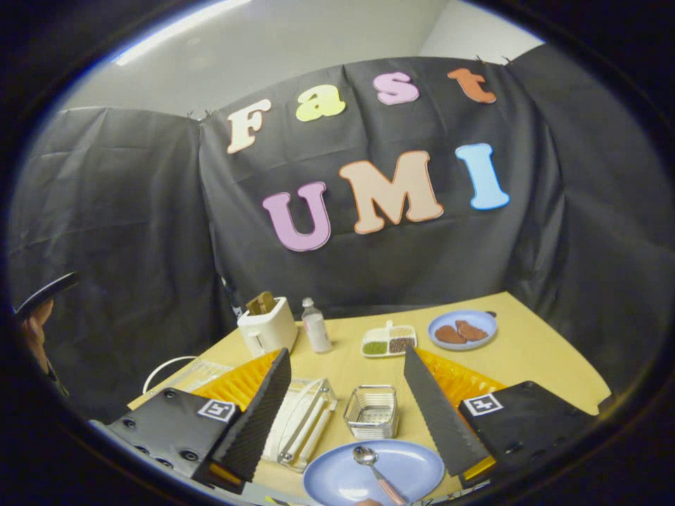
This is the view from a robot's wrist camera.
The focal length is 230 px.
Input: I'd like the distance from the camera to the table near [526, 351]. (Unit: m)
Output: 0.349 m
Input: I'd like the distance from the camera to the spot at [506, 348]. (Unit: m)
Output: 0.397 m
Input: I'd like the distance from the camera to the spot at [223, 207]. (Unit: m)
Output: 1.072 m
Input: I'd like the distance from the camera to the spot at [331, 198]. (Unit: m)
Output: 0.936 m
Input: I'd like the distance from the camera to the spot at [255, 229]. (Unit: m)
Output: 1.069 m
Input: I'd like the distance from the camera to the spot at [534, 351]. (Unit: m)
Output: 0.334 m
